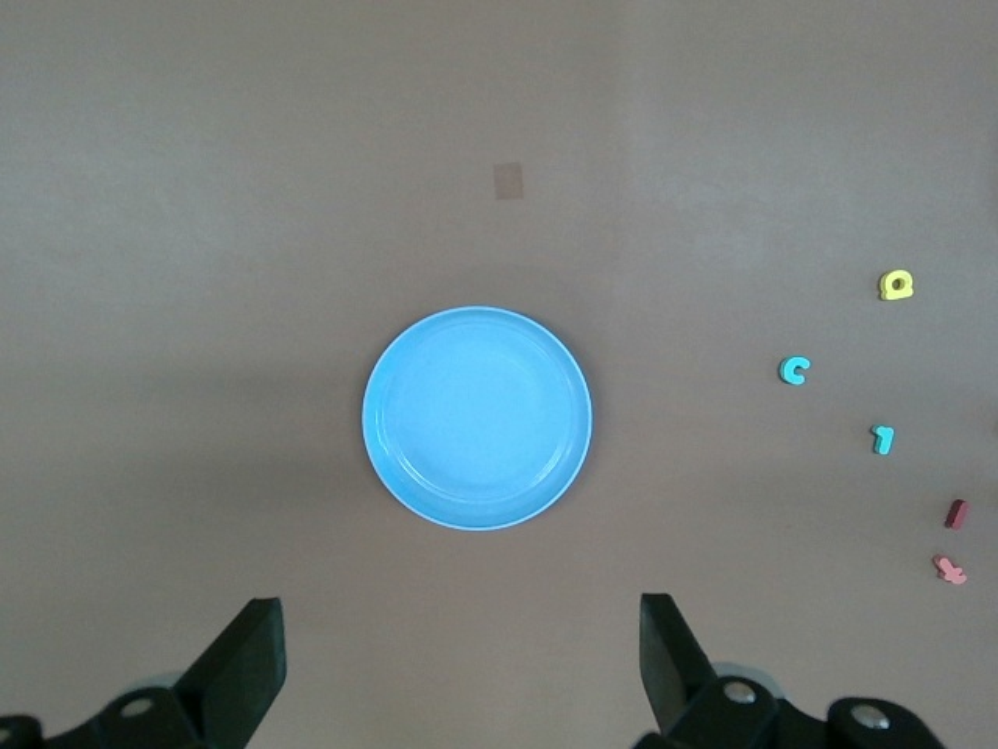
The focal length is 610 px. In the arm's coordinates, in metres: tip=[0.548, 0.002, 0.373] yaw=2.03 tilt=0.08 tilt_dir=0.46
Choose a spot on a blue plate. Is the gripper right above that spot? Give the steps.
Blue plate: pixel (476, 398)
Spot straight below the gripper: (492, 378)
Error right in the picture ≈ -0.014 m
Error up in the picture ≈ -0.018 m
Picture right, in the arm's axes = (cos(yaw), sin(yaw)) = (cos(2.03), sin(2.03)) = (-0.443, 0.896)
Picture up, in the arm's axes = (-sin(yaw), cos(yaw)) = (-0.896, -0.443)
Move = error right × picture right + error up × picture up = -0.014 × (-0.443, 0.896) + (-0.018) × (-0.896, -0.443) = (0.022, -0.005) m
Target = tip + move = (0.548, 0.002) + (0.022, -0.005) = (0.570, -0.003) m
Length of the move = √(0.022² + (-0.005)²) = 0.023 m
Lined up (within 0.02 m)? 0.023 ≥ 0.02, so no
